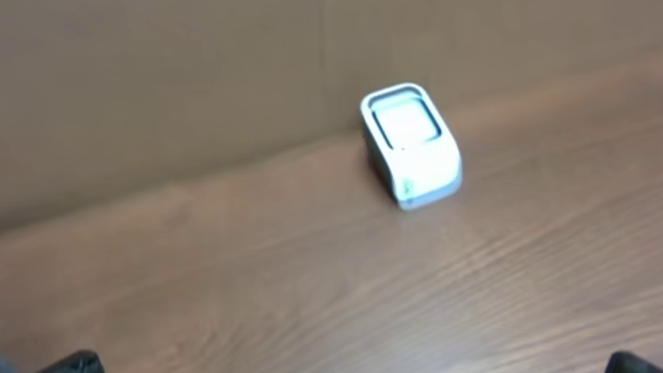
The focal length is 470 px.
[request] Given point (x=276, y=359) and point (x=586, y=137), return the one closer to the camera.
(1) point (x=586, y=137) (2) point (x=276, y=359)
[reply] (2)
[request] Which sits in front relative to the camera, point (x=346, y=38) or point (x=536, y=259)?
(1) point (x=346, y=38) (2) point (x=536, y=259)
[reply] (2)
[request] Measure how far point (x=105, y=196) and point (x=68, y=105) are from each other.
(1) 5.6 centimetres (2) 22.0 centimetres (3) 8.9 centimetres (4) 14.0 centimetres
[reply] (4)
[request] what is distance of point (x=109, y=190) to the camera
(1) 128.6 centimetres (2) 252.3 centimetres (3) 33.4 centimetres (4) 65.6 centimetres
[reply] (4)
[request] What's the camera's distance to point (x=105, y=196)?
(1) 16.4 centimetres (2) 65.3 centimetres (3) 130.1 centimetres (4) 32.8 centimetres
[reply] (2)
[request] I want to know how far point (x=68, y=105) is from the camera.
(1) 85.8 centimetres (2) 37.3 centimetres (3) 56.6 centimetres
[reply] (3)
